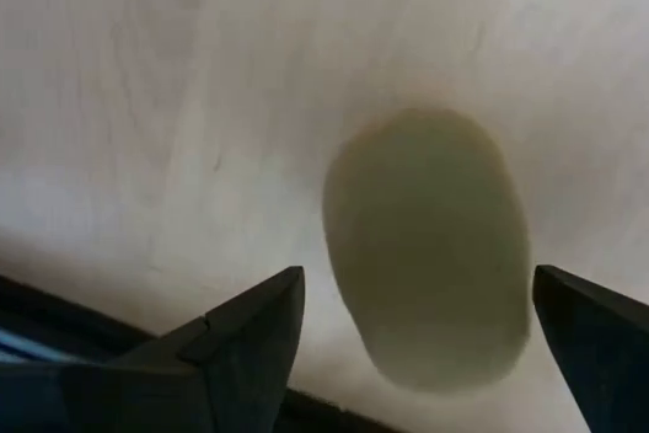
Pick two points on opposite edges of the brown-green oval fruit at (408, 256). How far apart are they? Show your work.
True size ≈ 6.1 cm
Edge pixels: (335, 277), (525, 225)
Apparent size = sqrt((525 - 335)^2 + (277 - 225)^2) = 197 px
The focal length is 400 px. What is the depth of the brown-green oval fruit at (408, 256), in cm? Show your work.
Distance = focal length * true size / apparent size = 400 * 6.1 / 197 = 12.4 cm
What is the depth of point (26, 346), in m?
0.149
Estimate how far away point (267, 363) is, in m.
0.080
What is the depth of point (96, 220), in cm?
14.0
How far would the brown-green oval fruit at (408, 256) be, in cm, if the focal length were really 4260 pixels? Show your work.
Distance = focal length * true size / apparent size = 4260 * 6.1 / 197 = 131.9 cm
